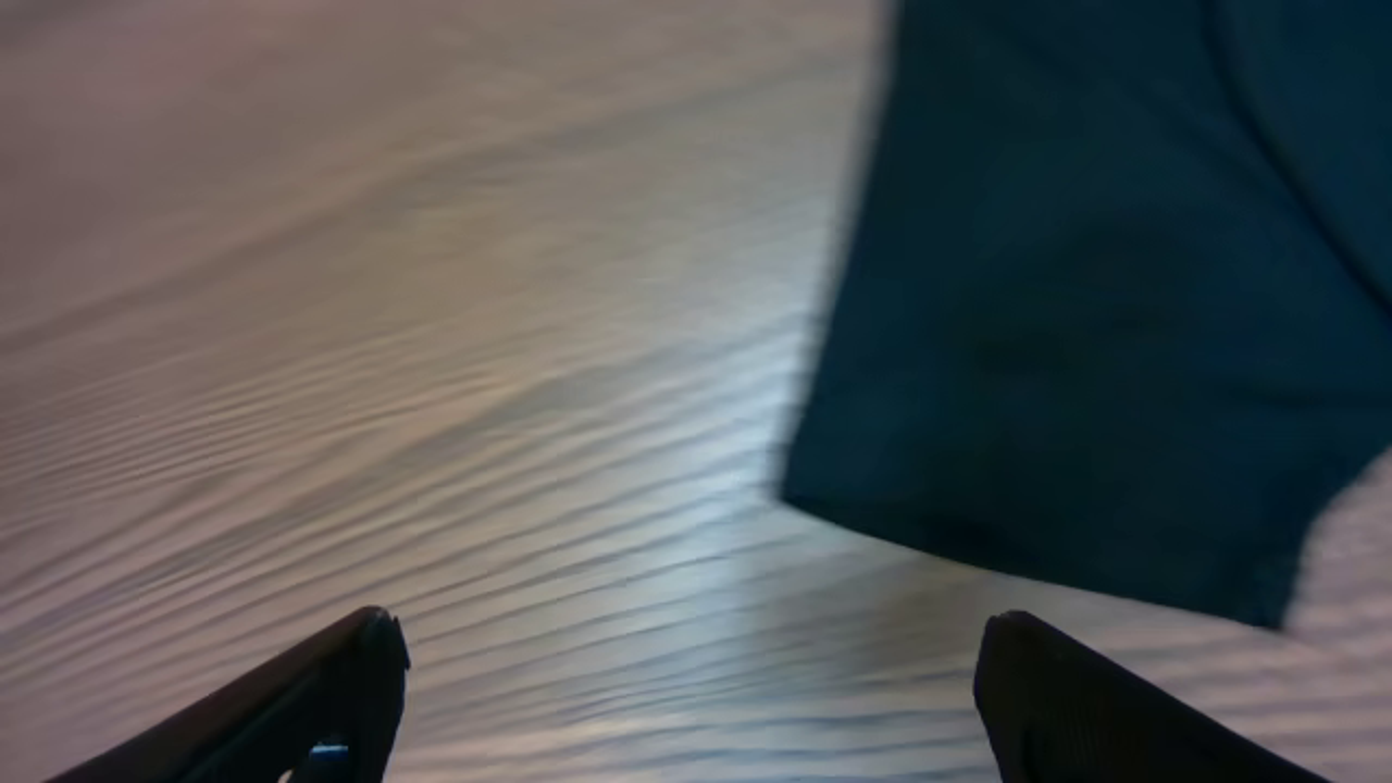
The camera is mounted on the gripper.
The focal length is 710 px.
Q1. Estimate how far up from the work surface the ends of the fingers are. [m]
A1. 0.141

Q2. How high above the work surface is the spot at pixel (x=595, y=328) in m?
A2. 0.000

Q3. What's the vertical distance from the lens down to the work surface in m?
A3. 0.236

